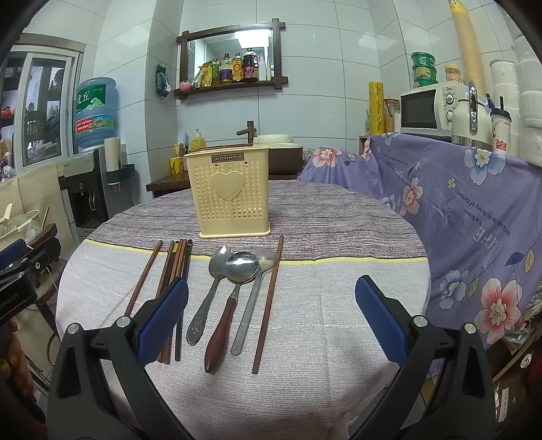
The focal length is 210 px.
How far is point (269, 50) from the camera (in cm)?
108.9
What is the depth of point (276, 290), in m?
0.24
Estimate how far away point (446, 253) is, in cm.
47.0
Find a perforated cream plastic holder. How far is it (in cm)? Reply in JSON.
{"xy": [230, 192], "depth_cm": 34.2}
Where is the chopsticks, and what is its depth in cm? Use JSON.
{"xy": [176, 270], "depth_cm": 27.3}
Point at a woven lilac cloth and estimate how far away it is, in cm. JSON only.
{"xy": [305, 321], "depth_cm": 18.9}
